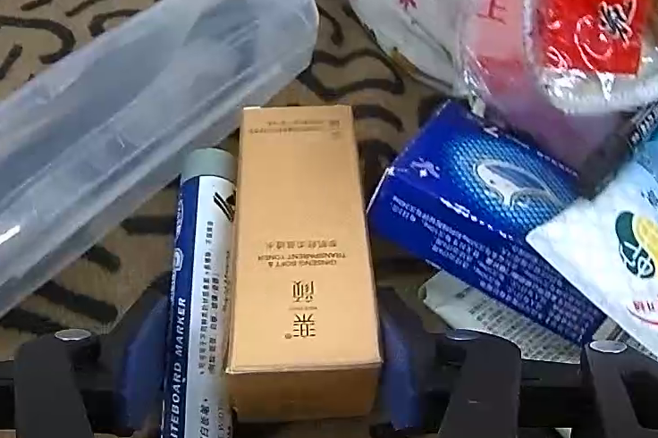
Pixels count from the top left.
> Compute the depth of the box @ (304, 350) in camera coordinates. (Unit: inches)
about 4.7 in
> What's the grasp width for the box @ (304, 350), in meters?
about 0.027 m
